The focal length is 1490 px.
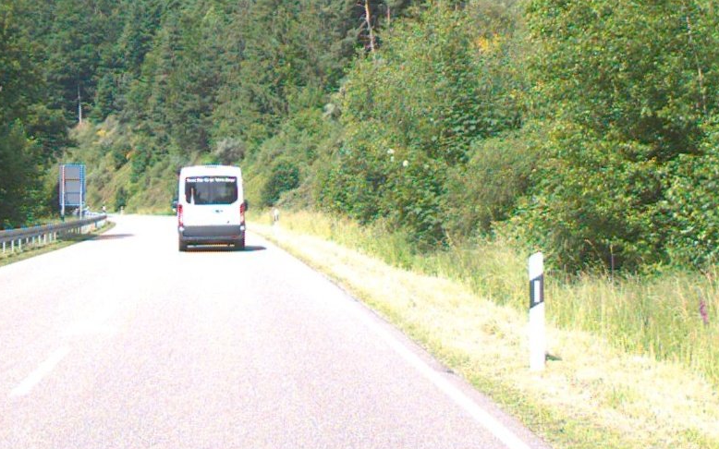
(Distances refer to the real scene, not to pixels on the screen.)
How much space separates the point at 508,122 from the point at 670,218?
61.4ft

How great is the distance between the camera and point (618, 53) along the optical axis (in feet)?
65.4

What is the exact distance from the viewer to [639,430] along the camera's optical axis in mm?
10487

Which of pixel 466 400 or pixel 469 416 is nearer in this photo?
pixel 469 416

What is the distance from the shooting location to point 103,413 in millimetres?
10722

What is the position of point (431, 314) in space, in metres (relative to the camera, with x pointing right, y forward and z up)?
(0.91, 19.22, -1.10)

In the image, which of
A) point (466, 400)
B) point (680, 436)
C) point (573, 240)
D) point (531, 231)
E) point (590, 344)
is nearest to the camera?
point (680, 436)

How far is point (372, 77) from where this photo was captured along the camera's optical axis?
1521 inches

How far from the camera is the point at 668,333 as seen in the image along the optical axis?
50.4 feet

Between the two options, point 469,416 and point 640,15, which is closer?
point 469,416

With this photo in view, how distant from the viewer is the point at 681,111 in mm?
19713

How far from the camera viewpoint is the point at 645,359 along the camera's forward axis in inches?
560

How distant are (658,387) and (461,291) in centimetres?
1219

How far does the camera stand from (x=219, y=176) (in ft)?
142

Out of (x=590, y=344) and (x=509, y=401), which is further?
(x=590, y=344)

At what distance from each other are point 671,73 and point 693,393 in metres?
8.05

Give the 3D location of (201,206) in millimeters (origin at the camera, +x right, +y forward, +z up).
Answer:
(-4641, 43493, 504)

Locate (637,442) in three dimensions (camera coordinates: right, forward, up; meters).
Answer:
(1.78, 9.80, -1.34)

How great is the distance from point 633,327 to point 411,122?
75.0 feet

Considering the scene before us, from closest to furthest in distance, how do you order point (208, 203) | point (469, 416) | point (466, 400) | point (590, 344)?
1. point (469, 416)
2. point (466, 400)
3. point (590, 344)
4. point (208, 203)

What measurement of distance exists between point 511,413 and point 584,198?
1116cm

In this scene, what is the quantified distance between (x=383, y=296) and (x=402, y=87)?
1629 cm

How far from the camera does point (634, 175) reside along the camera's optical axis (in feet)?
67.0
